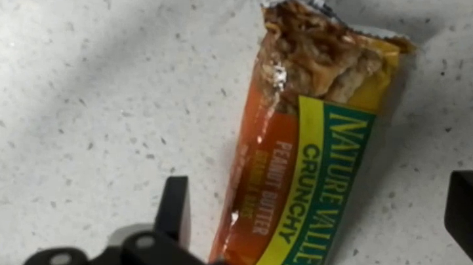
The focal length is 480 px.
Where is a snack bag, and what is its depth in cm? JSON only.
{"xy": [325, 67], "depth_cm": 14.6}
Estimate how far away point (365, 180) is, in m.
0.183
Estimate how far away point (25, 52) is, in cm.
17.6
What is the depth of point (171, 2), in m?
0.167
